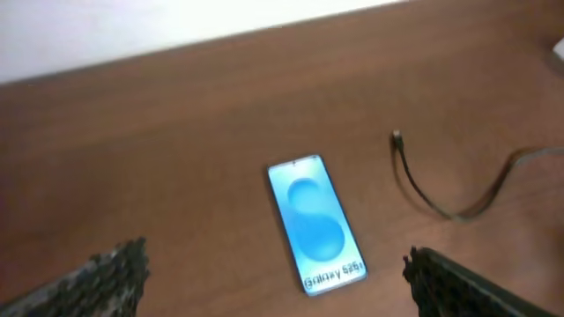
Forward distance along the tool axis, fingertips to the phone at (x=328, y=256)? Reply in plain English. The phone: 0.171 m.
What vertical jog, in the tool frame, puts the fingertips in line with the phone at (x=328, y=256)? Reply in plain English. It's 0.169 m down in the gripper's frame.
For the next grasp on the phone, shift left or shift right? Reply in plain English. Pretty sure it's right.
